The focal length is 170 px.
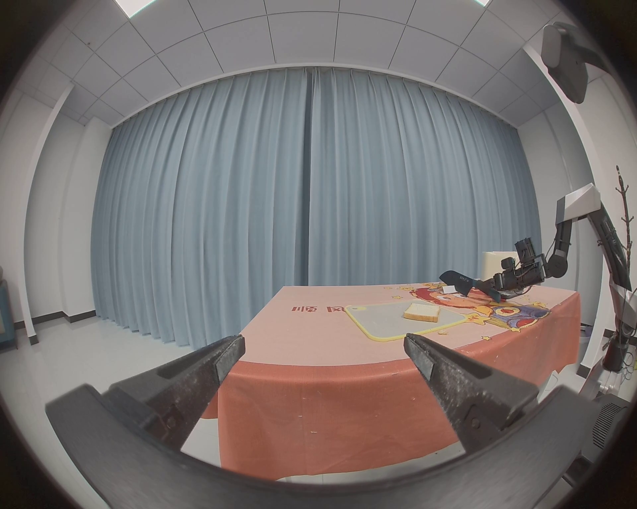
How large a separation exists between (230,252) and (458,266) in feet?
6.433

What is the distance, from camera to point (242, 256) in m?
1.265

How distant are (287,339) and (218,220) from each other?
1.317 metres

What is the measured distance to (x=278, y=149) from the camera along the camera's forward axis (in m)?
1.245

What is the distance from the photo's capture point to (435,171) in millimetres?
1260

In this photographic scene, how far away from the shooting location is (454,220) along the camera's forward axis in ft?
4.156

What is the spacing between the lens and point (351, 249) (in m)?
1.297

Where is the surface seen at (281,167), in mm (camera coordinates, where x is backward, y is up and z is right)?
(-1247, 668, -284)

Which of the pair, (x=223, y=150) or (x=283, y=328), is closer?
(x=283, y=328)

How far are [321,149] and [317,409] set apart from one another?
1.498 metres

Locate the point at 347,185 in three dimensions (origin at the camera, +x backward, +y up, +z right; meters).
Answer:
(-1.295, 0.538, 0.231)

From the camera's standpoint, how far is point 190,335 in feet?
4.107

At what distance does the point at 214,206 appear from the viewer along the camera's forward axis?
1.262 metres

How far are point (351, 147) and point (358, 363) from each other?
59.04 inches

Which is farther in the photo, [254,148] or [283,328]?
[254,148]

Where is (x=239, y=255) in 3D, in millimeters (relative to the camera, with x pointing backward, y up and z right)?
(-1276, -22, -615)

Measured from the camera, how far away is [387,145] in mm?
1264

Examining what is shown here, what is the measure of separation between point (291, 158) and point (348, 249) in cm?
84.5

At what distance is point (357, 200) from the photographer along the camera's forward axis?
4.211ft

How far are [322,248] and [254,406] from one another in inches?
44.37
